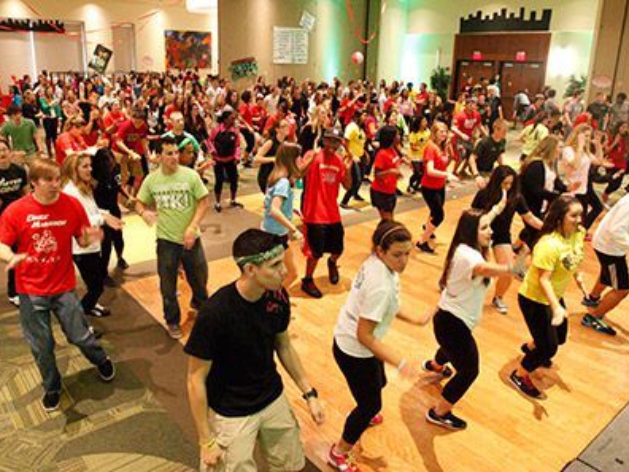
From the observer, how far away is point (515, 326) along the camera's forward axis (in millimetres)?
5358

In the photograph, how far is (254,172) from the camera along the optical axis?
11.9 m

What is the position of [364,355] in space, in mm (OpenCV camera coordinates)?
(247, 600, 2941)

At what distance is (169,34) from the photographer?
2426cm

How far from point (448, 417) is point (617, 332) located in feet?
7.81

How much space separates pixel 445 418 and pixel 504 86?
1992 cm

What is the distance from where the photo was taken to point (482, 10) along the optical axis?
69.2 feet

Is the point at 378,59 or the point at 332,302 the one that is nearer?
the point at 332,302

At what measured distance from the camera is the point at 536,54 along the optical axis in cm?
2040

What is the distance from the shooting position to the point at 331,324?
17.0 ft

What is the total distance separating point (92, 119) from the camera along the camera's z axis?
24.8 ft

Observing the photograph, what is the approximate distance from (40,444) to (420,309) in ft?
11.7

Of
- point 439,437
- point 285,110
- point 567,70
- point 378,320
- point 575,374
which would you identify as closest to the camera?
point 378,320

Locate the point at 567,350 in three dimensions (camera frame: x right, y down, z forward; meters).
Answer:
(2.10, 0.95, 5.00)

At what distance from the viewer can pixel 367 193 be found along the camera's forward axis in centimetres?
1035

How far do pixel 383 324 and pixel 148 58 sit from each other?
23.9 m

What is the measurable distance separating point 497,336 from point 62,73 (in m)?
22.1

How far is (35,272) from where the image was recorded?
3.37 metres

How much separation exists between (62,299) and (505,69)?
20.7m

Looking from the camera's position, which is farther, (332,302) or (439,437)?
(332,302)

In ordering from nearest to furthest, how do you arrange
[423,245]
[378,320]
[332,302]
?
[378,320] < [332,302] < [423,245]

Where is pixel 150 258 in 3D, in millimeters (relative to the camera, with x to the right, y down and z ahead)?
(-1918, 259, 6607)
